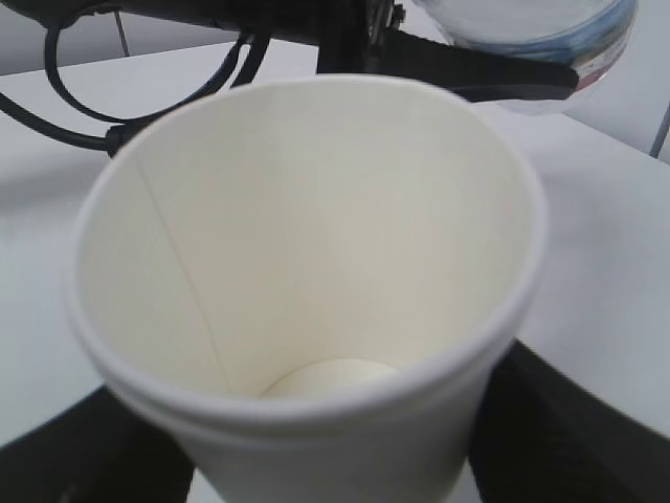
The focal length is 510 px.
Compute the depth of the spot at x=627, y=283 in camera coordinates. Answer in cm. Digits only.
26.9

how far away is the spot at x=627, y=283 from the spot at x=75, y=463
Answer in cm. Digits only.
27.4

Need depth of the spot at x=523, y=487 from the camera. Answer in cm. Digits only.
8.3

From where this photo was taken, how far away is the spot at x=75, y=463 in cm? Digits only.
6.5

